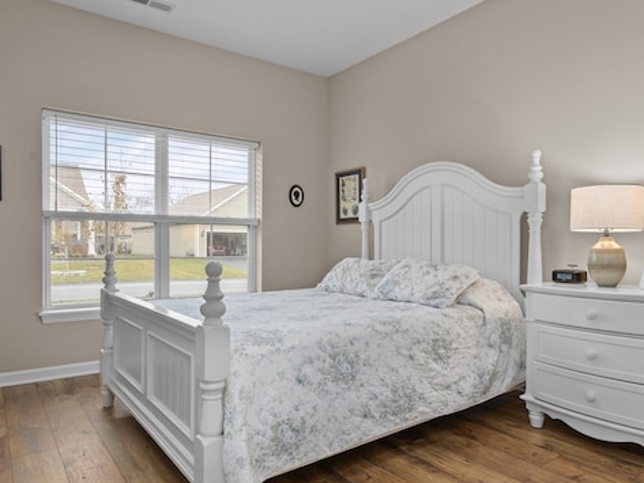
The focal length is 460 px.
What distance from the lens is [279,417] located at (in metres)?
1.80

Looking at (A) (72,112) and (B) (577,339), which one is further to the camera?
(A) (72,112)

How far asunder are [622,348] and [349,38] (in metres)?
3.17

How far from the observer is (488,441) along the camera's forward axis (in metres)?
2.42

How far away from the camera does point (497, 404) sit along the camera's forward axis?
9.85ft

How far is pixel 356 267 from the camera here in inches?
140

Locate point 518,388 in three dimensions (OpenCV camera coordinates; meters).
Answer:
(1.32, 0.99, 3.14)

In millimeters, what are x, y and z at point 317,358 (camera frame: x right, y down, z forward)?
(-18, 498, 1957)

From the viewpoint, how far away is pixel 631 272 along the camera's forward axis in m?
2.70

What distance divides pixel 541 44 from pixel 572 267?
1.50 metres

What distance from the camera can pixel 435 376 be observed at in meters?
2.39

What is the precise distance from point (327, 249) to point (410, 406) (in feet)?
9.11

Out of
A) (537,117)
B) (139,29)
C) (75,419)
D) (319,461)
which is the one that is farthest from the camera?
(139,29)

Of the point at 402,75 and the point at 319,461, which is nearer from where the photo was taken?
the point at 319,461

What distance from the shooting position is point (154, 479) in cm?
197

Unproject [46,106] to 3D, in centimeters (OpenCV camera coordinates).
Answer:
(-204, -100, 341)

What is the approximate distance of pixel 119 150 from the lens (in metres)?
3.79

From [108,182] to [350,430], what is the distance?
283cm

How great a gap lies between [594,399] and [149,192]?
3.48 meters

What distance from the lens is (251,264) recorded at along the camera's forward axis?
4.59 meters

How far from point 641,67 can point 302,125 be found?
9.69ft

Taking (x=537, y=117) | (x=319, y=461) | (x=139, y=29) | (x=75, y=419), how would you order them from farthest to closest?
1. (x=139, y=29)
2. (x=537, y=117)
3. (x=75, y=419)
4. (x=319, y=461)
